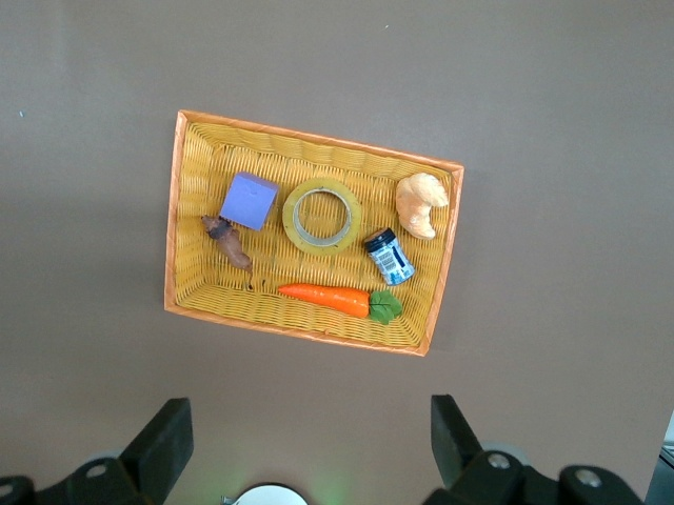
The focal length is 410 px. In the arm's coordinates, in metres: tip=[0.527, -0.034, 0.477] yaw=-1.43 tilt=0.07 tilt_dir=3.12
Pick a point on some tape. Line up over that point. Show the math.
Tape: at (317, 246)
Where the gripper would land: (332, 237)
Offset right in the image ≈ -0.021 m
Offset up in the image ≈ -0.010 m
Image right, in the arm's axes = (cos(yaw), sin(yaw)) = (cos(-1.43), sin(-1.43)) = (0.140, -0.990)
Image up, in the arm's axes = (-sin(yaw), cos(yaw)) = (0.990, 0.140)
Move = offset right * image right + offset up * image up = -0.021 * (0.140, -0.990) + (-0.010) * (0.990, 0.140) = (-0.013, 0.019) m
New position = tip + move = (0.527, -0.034) + (-0.013, 0.019) = (0.514, -0.015) m
Length of the move = sqrt((-0.013)^2 + 0.019^2) = 0.023 m
Lined up before the move (within 0.02 m)? 0.023 >= 0.02, so no
